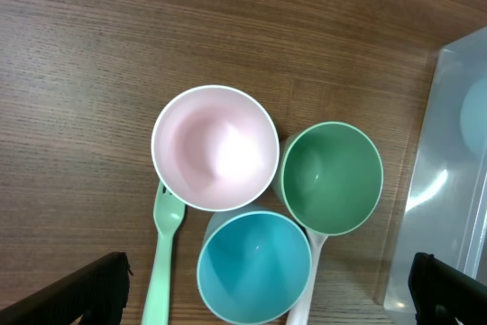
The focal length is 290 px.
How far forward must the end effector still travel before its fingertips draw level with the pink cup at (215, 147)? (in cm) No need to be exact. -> Measured along the approach axis, the fingertips are short of the pink cup at (215, 147) by 16 cm.
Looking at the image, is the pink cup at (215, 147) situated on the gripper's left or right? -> Relative to my fingers, the pink cup at (215, 147) is on my left.
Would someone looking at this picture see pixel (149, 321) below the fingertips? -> Yes.
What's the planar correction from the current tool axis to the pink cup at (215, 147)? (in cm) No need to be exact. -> The alignment correction needed for the pink cup at (215, 147) in the end effector's frame is 5 cm left and 3 cm down.
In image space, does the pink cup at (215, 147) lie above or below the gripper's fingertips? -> In the image, the pink cup at (215, 147) is above the gripper's fingertips.
